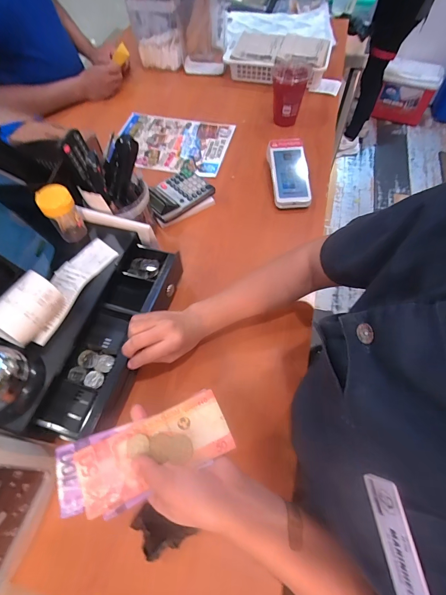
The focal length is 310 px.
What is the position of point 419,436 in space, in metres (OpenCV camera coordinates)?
(0.122, 0.086, 0.194)

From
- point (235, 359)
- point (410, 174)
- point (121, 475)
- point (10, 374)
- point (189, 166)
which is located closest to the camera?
point (121, 475)

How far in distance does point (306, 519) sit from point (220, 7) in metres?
1.311

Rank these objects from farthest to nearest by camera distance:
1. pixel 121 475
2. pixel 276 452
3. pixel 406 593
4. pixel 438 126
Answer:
pixel 438 126, pixel 276 452, pixel 121 475, pixel 406 593

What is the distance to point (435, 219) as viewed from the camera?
26.6 cm

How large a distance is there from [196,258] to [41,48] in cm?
76.8

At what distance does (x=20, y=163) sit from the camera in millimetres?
457

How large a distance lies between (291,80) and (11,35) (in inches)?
27.91

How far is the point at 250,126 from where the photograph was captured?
2.703 feet

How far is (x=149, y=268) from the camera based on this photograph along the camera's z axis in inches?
20.85

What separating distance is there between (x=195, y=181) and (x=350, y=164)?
5.680ft

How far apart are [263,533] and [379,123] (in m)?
2.634

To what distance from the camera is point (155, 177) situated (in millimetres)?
755

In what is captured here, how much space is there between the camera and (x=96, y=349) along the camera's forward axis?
1.512 feet

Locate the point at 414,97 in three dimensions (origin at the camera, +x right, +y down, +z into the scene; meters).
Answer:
(1.306, -1.362, 2.138)

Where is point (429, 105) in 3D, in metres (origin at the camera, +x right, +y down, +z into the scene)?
(1.435, -1.336, 2.182)

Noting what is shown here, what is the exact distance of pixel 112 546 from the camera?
381mm

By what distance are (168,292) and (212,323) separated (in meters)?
0.106

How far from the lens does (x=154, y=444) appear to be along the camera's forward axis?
1.059 feet

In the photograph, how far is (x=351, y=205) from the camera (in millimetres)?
1861

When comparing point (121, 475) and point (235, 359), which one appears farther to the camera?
point (235, 359)

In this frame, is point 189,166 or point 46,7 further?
point 46,7
